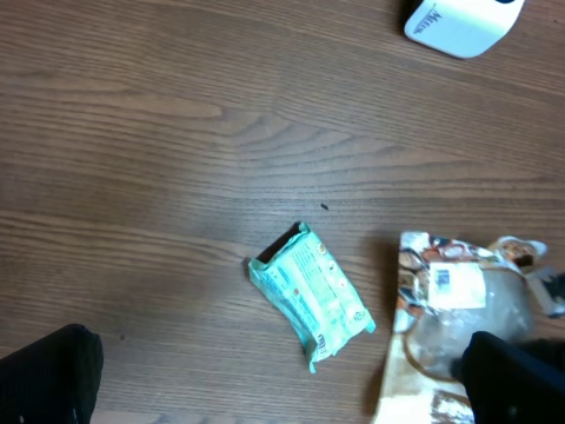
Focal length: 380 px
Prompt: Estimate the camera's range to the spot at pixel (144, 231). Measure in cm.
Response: 33.9cm

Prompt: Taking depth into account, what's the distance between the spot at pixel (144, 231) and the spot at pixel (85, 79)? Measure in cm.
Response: 14.2cm

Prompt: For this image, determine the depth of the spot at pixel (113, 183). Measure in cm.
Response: 33.5cm

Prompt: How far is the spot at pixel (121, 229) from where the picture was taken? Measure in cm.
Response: 33.6cm

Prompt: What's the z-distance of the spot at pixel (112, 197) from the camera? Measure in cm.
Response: 33.4cm

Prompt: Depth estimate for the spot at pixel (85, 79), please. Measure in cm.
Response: 33.2cm

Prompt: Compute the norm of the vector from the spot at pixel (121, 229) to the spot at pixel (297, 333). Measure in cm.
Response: 18.9cm

